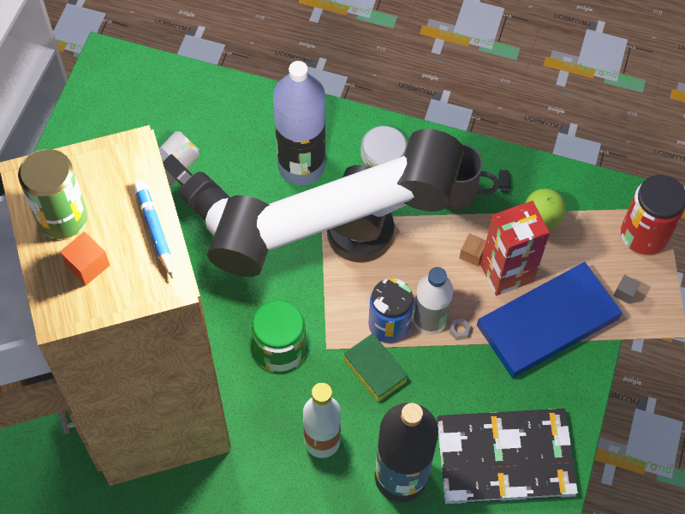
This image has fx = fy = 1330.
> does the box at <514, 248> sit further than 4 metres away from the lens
No.
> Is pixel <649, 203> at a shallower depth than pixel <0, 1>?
Yes.
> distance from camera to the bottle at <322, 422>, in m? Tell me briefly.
Approximately 2.06 metres.
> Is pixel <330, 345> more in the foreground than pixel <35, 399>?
No.
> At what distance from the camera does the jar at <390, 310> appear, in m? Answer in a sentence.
The jar at <390, 310> sits about 2.19 metres away.
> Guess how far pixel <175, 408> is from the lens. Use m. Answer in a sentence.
I'd say 1.96 metres.
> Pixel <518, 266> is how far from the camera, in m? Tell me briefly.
Depth: 2.25 metres.
